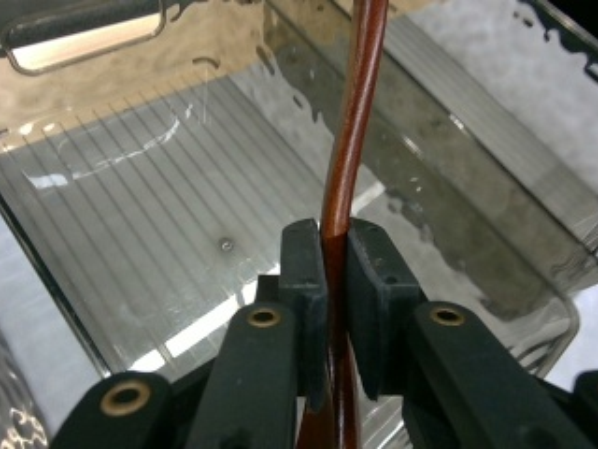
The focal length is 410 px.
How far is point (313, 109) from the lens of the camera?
8.91 inches

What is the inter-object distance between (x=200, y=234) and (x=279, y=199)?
0.170ft

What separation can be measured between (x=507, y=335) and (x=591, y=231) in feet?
0.38

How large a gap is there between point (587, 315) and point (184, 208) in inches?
10.21

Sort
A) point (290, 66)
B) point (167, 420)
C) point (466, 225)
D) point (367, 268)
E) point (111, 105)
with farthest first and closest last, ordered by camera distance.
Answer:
point (111, 105) > point (290, 66) > point (466, 225) > point (367, 268) > point (167, 420)

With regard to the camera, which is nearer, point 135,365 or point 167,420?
point 167,420

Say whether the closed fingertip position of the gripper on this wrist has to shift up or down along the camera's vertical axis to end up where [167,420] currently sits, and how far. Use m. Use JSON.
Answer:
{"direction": "down", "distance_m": 0.019}

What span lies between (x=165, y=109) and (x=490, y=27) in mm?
252

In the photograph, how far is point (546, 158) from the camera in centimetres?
31.5

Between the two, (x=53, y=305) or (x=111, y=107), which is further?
(x=111, y=107)

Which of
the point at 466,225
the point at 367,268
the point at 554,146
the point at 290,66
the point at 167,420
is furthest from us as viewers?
the point at 554,146

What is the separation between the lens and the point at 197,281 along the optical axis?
210mm

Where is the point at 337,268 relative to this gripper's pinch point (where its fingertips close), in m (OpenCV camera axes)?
(0.000, 0.003, -0.016)

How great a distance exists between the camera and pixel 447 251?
0.657ft

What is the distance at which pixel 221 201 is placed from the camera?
0.23 metres

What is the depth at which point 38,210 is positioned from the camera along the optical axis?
0.21 metres

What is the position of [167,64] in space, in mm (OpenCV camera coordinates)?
(-85, -103, 261)

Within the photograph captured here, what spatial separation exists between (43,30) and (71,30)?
0.01 meters

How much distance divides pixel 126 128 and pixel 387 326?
0.22m

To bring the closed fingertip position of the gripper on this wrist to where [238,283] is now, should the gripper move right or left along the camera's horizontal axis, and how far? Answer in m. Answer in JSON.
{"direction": "left", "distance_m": 0.041}

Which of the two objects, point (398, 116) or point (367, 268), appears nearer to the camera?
point (367, 268)

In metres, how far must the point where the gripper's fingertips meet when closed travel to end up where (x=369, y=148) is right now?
0.11

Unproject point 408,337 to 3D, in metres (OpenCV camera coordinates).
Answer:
(0.019, 0.020, 0.071)

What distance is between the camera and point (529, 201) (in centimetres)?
18.8

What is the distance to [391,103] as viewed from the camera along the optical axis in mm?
225

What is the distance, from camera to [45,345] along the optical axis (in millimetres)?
182

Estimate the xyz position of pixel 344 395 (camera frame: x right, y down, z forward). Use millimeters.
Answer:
(10, 38, 90)
